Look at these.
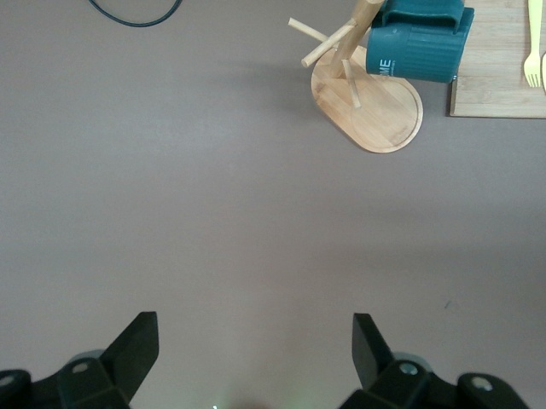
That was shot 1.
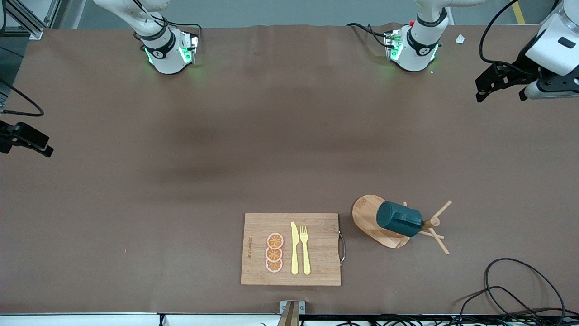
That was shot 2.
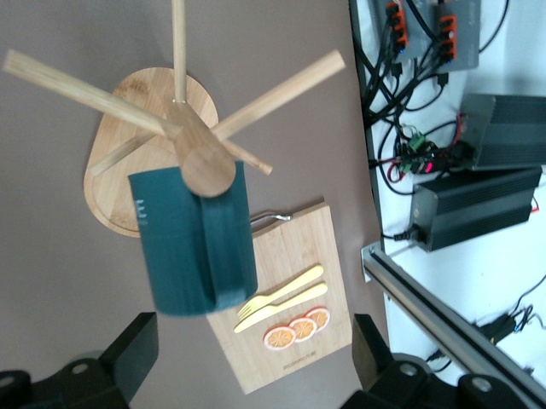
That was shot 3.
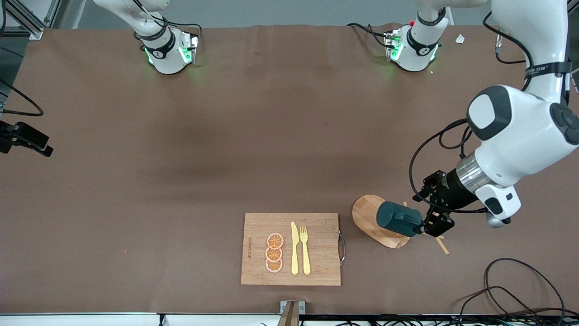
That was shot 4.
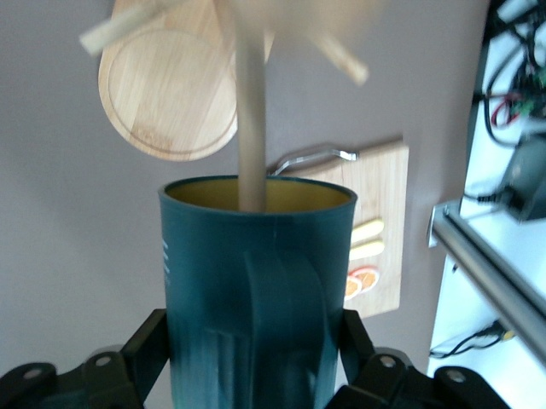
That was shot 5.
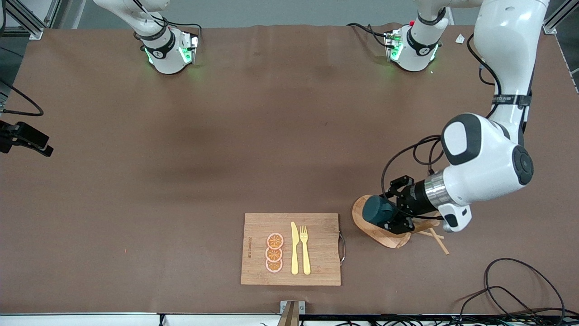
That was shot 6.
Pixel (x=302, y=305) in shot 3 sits 58 cm from the camera.
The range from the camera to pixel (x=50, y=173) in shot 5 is 35 cm.
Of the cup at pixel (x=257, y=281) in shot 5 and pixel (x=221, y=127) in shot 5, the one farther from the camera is pixel (x=221, y=127) in shot 5.
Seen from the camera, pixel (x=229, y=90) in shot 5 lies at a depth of 32 cm.
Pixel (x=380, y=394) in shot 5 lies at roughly 9 cm from the camera.
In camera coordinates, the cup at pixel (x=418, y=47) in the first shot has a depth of 35 cm.
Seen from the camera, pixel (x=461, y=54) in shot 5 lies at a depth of 35 cm.
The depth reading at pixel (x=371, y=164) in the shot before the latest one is 40 cm.
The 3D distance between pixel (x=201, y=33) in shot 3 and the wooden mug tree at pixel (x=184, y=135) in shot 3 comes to 27 cm.
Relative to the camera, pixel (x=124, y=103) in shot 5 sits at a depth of 31 cm.
